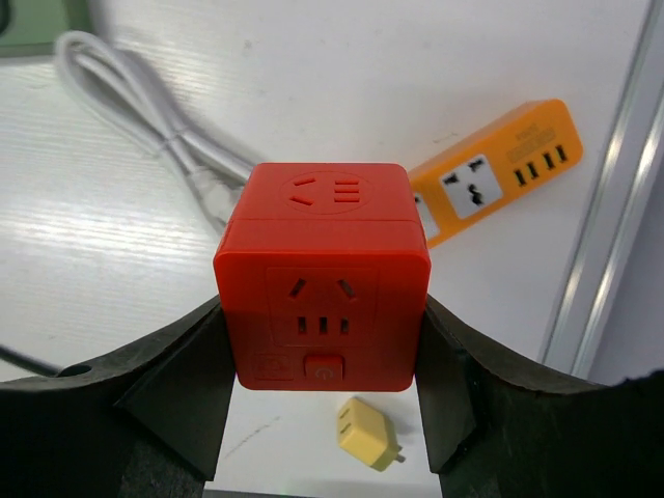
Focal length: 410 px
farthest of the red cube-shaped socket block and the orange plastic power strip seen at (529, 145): The orange plastic power strip
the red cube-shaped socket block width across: 5.7 cm
